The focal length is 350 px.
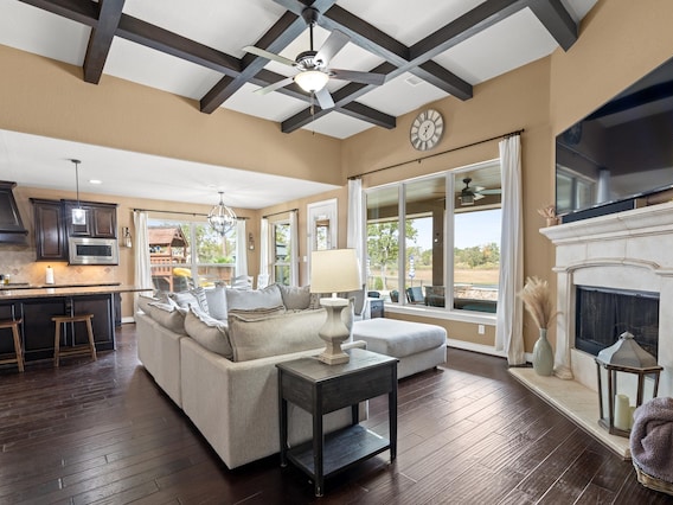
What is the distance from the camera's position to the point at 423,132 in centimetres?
518

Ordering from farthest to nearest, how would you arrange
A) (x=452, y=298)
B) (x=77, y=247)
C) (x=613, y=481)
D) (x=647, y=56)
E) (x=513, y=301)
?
(x=77, y=247), (x=452, y=298), (x=513, y=301), (x=647, y=56), (x=613, y=481)

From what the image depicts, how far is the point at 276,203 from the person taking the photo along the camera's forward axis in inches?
331

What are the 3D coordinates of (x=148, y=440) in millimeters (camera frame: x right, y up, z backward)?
(-1311, -1311, -2455)

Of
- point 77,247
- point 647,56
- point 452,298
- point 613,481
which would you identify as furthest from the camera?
point 77,247

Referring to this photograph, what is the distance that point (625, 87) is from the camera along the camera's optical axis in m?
2.79

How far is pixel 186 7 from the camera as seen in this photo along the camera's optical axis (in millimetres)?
2994

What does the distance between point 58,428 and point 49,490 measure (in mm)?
886

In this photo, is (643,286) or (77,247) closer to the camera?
(643,286)

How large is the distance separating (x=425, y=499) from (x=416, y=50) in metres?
3.77

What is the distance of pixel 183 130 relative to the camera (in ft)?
15.3

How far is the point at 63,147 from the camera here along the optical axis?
409 cm

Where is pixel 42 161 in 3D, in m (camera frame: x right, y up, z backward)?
(-3.92, 1.21, -4.70)

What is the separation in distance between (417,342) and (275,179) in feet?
11.9

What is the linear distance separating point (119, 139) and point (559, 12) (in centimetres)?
470

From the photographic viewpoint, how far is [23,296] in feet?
13.4

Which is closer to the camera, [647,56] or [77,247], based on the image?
[647,56]

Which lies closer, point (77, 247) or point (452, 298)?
point (452, 298)

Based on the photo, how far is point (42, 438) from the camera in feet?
8.26

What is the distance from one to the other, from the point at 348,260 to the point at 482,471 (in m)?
1.47

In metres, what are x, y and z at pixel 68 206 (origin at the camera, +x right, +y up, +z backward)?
(-4.98, 0.85, -6.54)

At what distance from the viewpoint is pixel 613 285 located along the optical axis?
9.43ft

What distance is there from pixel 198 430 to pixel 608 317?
3478 millimetres
